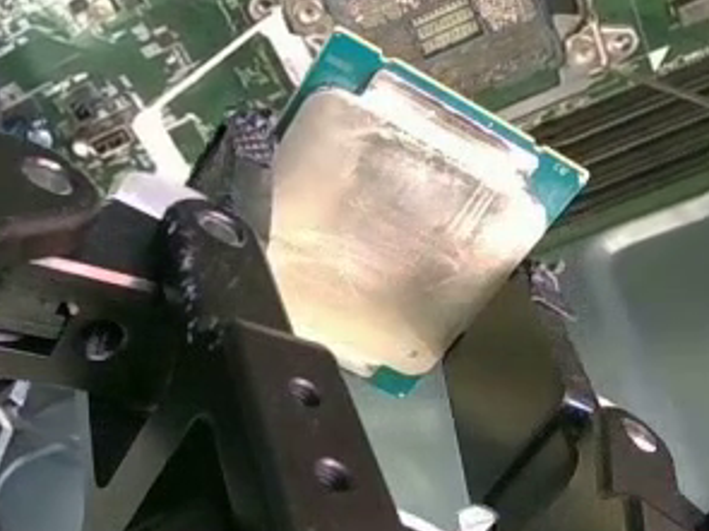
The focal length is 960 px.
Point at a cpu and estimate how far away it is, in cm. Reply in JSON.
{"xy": [404, 243], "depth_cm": 14.7}
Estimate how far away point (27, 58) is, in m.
0.298
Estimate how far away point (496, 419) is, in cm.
13.7
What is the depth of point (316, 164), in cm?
14.0
